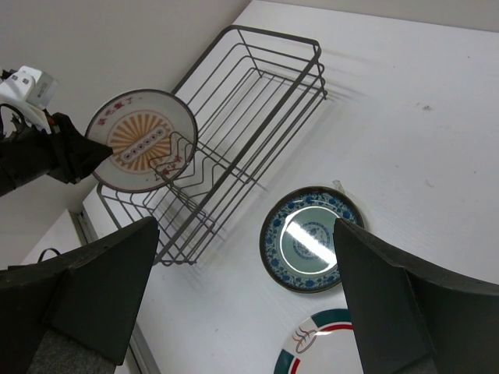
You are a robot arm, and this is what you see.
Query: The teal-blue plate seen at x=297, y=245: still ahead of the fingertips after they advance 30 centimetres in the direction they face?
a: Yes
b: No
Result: b
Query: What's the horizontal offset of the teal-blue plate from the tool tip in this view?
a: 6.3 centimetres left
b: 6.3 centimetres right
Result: b
